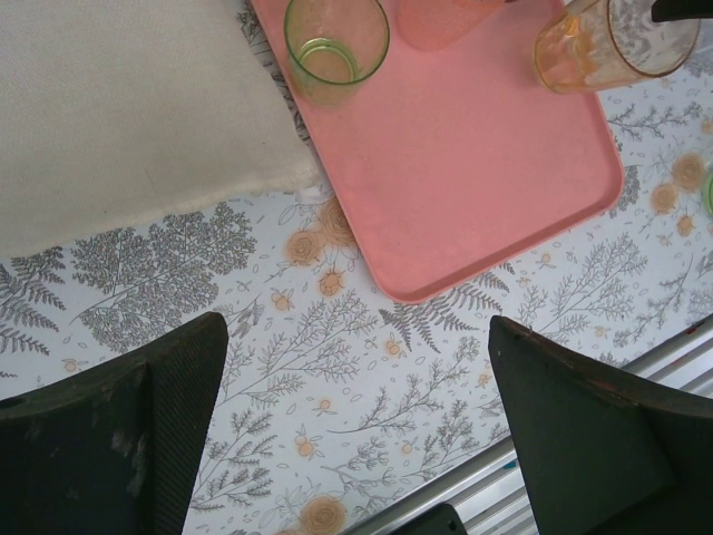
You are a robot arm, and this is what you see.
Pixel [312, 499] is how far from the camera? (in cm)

Approx. 38.8cm

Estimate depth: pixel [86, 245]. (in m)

Approx. 0.347m

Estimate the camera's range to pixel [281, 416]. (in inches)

Approx. 15.0in

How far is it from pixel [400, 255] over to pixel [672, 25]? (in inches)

Approx. 10.4in

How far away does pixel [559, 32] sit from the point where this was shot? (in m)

Approx. 0.337m

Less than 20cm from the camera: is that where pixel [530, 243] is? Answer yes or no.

No

